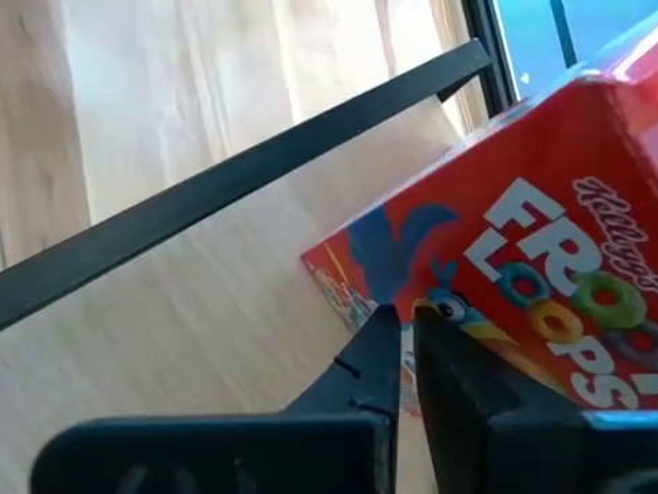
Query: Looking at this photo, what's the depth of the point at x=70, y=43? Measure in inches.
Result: About 11.3 in.
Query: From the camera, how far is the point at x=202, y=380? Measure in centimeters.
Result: Close to 14.2 cm.
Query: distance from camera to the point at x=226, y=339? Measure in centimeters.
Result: Its depth is about 14.6 cm.
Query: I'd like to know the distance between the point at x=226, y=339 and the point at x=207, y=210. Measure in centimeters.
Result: They're about 4.9 cm apart.
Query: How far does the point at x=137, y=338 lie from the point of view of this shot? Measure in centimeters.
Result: That's 13.8 cm.
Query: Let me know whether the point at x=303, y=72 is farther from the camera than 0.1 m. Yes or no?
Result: Yes.
